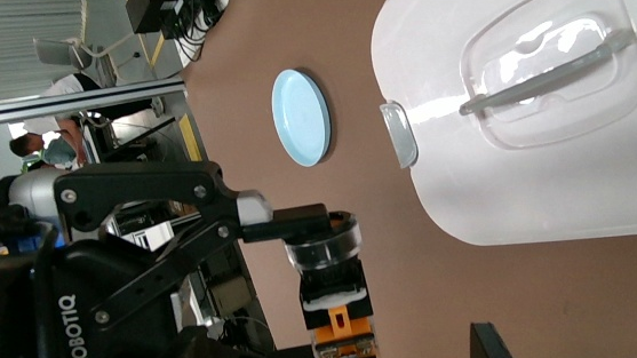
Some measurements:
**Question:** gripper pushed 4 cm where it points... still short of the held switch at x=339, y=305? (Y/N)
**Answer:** Y

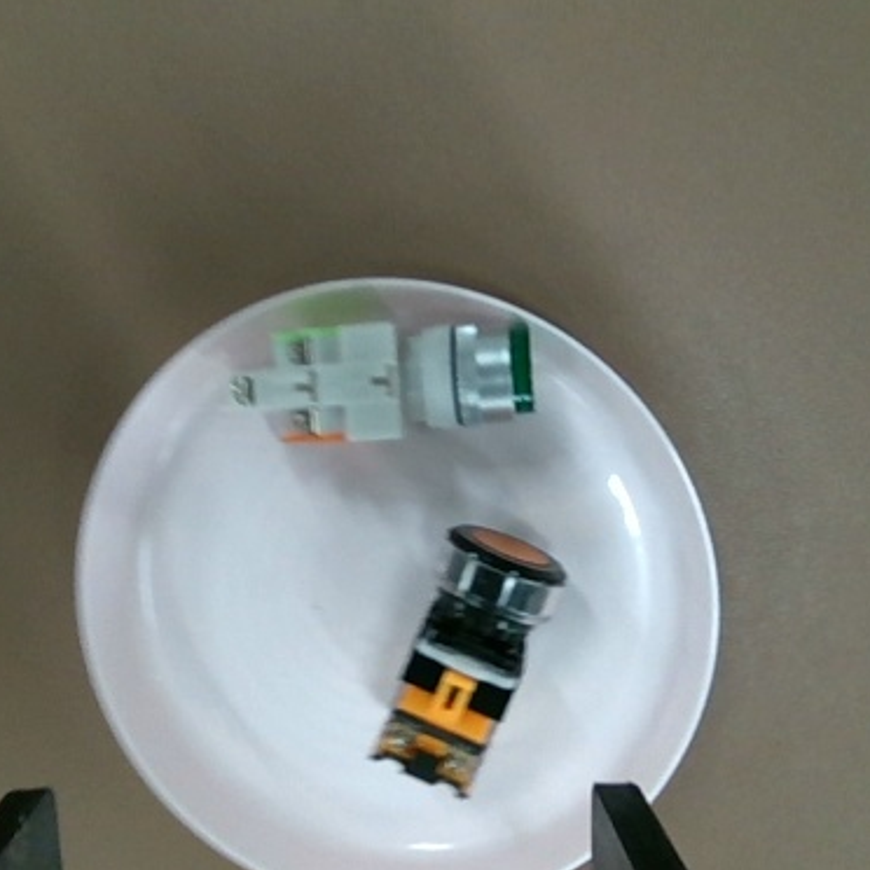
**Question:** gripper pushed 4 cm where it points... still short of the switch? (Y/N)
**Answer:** Y

